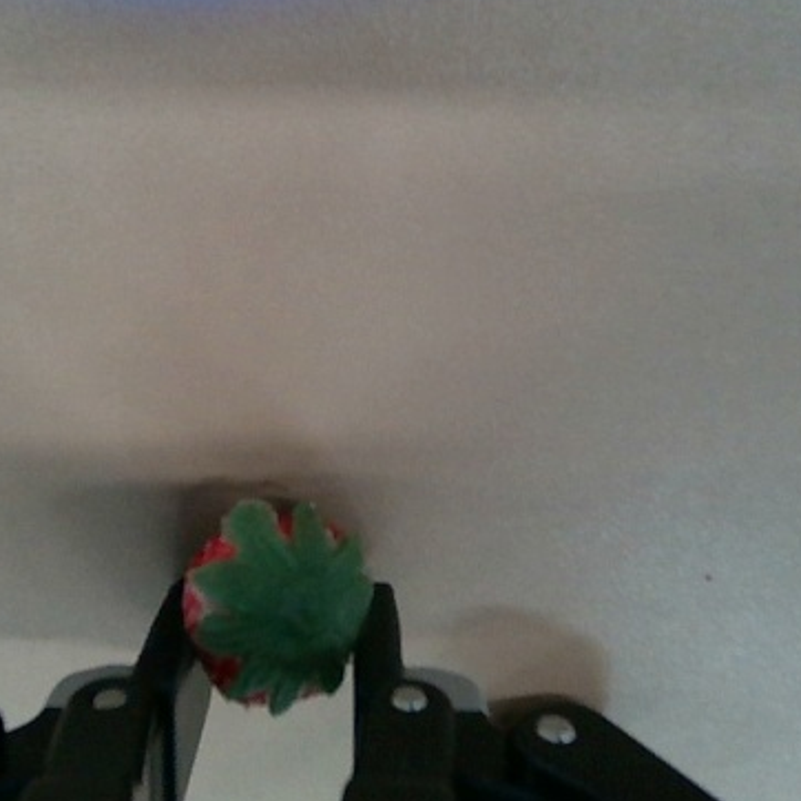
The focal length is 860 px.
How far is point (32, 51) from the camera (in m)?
0.105
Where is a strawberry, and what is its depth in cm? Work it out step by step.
Pixel: (279, 585)
Edge pixels: (236, 701), (308, 505)
Apparent size = √((308 − 236)² + (701 − 505)²) = 209 px
Physical size ≈ 3.1 cm
Distance from the camera = focal length × physical size / apparent size = 860 × 3.1 / 209 = 12.8 cm
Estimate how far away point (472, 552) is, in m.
0.157
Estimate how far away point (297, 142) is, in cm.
11.4
